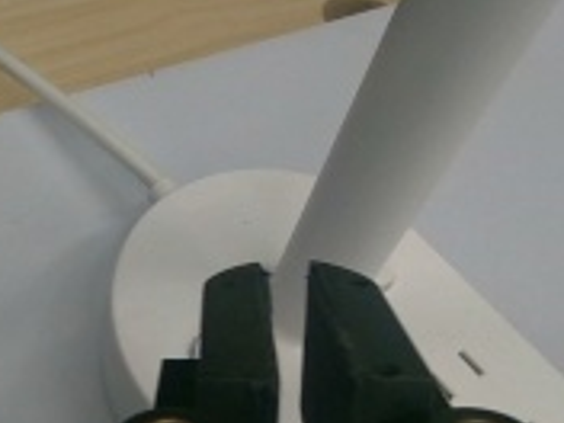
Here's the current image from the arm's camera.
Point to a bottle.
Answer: I don't see the bottle anywhere in the frame.
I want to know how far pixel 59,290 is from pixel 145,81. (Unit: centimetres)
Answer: They're about 10.3 centimeters apart.
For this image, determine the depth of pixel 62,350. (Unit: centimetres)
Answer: I'd say 18.8 centimeters.
